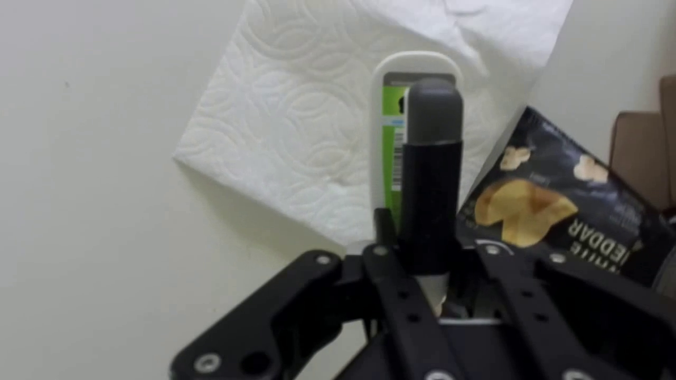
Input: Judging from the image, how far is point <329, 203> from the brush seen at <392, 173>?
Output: Around 9.3 centimeters.
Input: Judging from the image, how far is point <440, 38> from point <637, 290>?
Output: Around 19.5 centimeters.
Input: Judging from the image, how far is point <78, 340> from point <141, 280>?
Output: Around 5.3 centimeters.
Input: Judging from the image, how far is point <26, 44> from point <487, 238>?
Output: Around 29.9 centimeters.
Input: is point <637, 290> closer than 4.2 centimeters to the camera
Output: Nope
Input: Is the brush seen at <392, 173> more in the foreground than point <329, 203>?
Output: Yep
